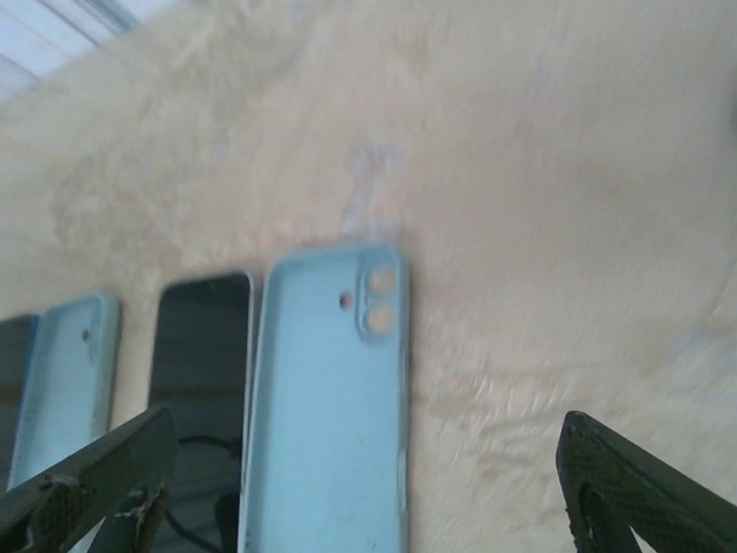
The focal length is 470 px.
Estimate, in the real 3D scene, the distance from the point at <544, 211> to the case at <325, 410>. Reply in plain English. roughly 4.9 inches
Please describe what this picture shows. A slightly blurred view from a gripper shows phones and light blue phone cases lying side by side on a beige, marbled surface, with dark gripper fingers at the lower corners.
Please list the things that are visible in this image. The image shows light blue phone cases, dark-screened phones, a beige surface and the two dark fingers of a gripper.
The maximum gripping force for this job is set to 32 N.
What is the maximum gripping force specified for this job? 32 N
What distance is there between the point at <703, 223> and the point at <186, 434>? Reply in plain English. Best guess: 9.5 inches.
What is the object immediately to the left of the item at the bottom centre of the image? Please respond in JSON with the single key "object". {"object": "phone"}
